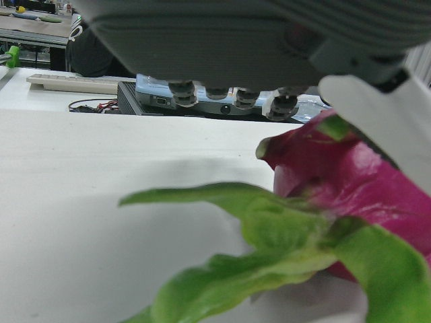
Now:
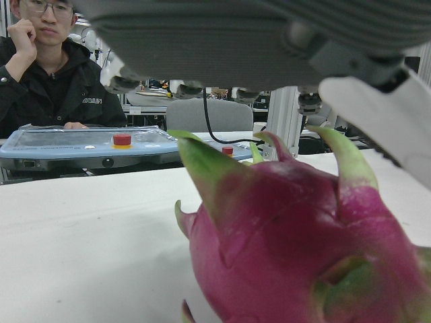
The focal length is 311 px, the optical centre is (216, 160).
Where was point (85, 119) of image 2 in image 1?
hidden
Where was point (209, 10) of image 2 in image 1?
on the gripper
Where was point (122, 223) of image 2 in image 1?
[260, 163]
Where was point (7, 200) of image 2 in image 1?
[160, 128]
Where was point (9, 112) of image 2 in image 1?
hidden
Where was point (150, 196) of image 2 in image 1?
hidden
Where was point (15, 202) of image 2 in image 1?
[167, 132]
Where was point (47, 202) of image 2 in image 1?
[192, 135]
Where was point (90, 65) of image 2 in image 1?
hidden
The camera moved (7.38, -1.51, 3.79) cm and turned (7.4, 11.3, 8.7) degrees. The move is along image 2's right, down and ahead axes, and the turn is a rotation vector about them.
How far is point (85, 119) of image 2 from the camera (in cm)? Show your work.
Match in image 1: hidden, so can't triangulate
Depth ≈ 118.0 cm
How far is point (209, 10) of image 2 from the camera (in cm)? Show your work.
Match in image 1: it moves with the camera, so can't triangulate
Depth ≈ 7.2 cm
